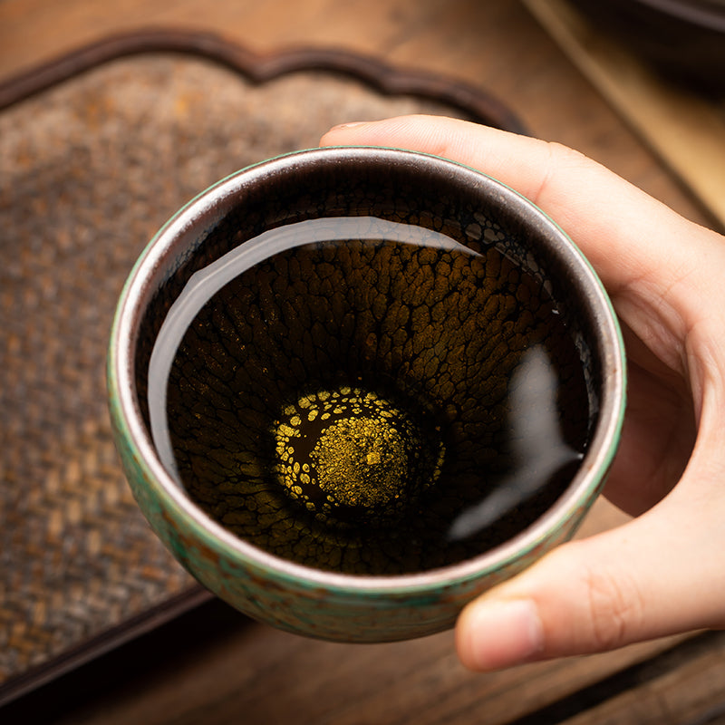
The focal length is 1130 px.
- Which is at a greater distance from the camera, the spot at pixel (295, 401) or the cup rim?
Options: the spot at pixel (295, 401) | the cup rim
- the spot at pixel (295, 401)
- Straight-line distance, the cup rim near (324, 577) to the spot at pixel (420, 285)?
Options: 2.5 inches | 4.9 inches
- 2.5 inches
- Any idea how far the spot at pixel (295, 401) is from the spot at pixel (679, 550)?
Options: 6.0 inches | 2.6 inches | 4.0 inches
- 2.6 inches
